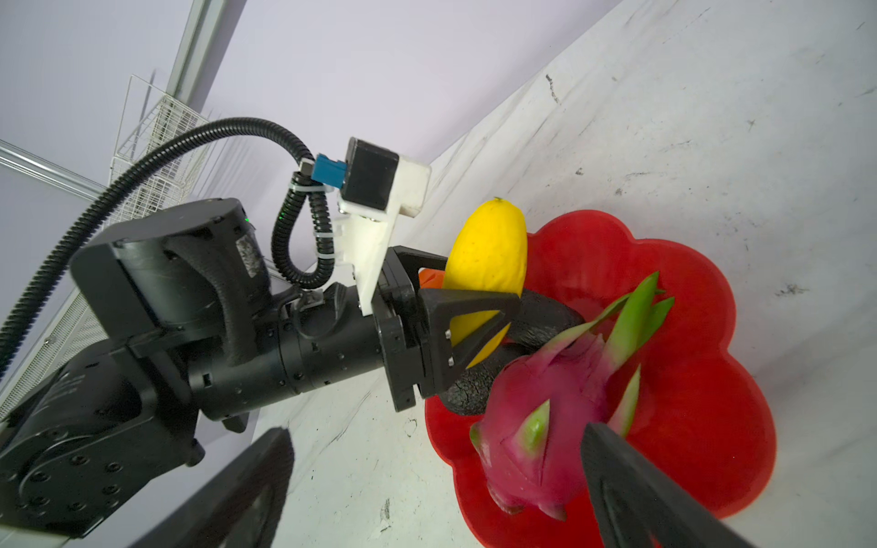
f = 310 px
Needed: the hand-frame displacement taking the fingertips to the yellow oblong fruit at (488,254). No need to be exact.
39 millimeters to the right, 3 millimeters up, 120 millimeters forward
Left or right of the claw is the red scalloped fruit bowl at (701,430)?
right
Where does the dragon fruit at (549,389) sit laterally compared with the fingertips? No need to be exact.
78 millimeters to the right
I need the approach-axis distance from the fingertips to the dragon fruit at (549,389). No need to be exact.
83 millimeters
